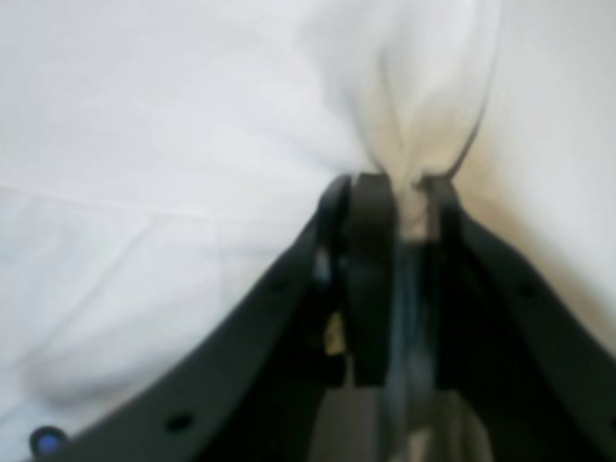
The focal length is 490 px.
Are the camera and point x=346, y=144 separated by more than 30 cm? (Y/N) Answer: N
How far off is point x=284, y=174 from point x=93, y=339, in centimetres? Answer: The distance separating point x=93, y=339 and point x=284, y=174 is roughly 7 cm.
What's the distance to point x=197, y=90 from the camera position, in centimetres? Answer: Point x=197, y=90 sits 14 cm from the camera.
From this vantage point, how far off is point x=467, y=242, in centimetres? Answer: The camera sees point x=467, y=242 at a depth of 9 cm.
